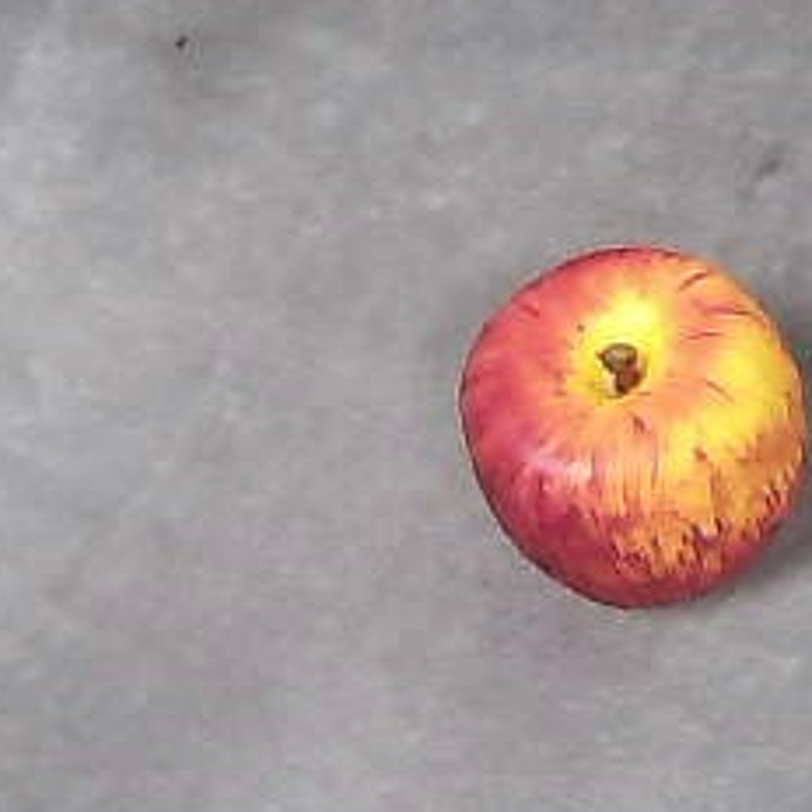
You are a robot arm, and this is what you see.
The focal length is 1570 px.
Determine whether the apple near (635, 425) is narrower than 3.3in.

Yes.

